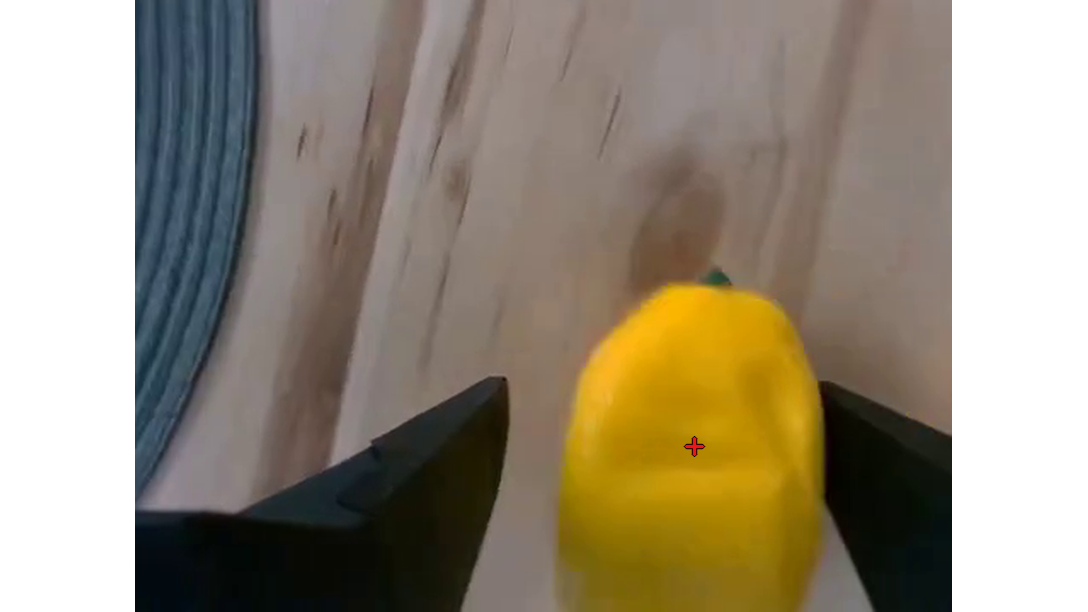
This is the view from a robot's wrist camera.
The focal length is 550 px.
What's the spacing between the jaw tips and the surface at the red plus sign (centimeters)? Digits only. 2.3
